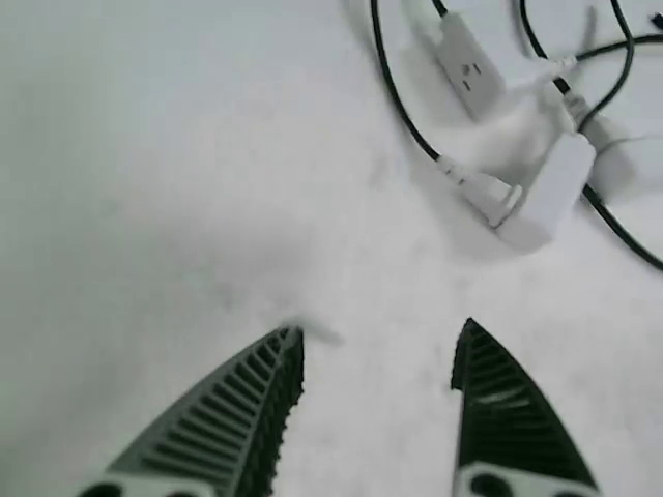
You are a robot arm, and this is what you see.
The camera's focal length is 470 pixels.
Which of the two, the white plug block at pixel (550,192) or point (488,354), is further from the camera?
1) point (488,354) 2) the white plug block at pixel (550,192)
2) the white plug block at pixel (550,192)
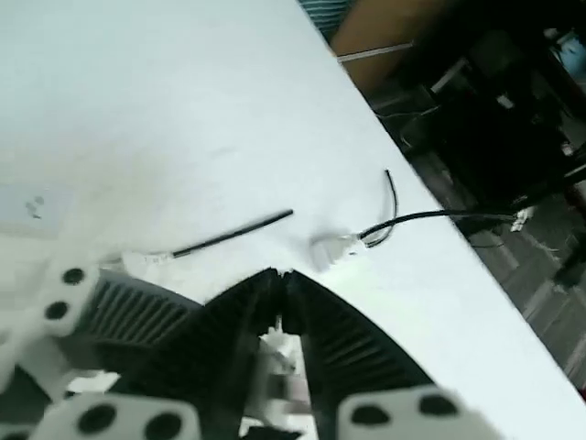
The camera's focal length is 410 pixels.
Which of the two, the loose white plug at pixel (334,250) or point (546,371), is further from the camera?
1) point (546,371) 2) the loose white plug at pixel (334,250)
1) point (546,371)
